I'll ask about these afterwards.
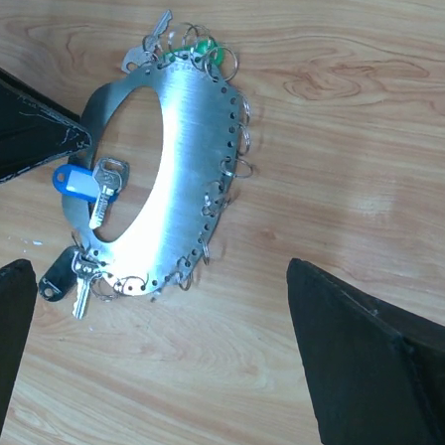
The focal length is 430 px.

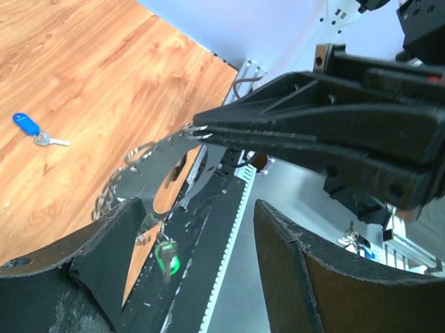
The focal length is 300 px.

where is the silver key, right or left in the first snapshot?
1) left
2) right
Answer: 1
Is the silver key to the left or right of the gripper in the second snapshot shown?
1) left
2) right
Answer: 1
